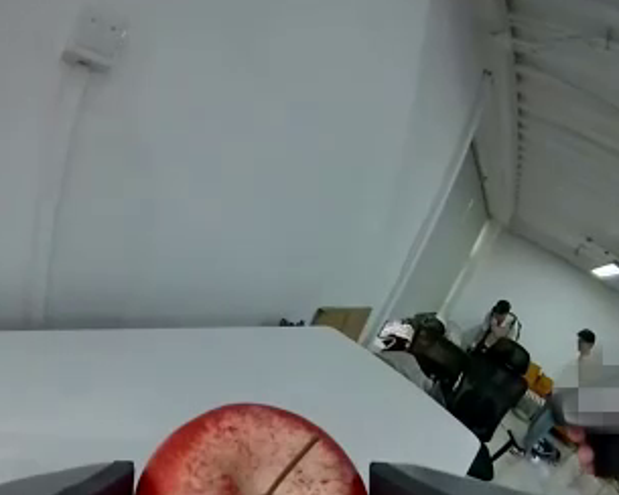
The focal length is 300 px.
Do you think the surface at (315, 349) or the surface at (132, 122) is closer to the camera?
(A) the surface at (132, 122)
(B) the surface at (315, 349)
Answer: (A) the surface at (132, 122)
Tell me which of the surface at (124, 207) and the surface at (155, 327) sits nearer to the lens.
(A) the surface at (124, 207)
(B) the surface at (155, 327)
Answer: (A) the surface at (124, 207)
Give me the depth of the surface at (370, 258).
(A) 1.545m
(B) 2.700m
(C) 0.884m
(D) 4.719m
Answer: (A) 1.545m
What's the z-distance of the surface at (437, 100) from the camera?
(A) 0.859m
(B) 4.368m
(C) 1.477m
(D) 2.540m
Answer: (C) 1.477m
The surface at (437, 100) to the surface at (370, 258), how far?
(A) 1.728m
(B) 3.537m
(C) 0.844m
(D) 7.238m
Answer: (C) 0.844m
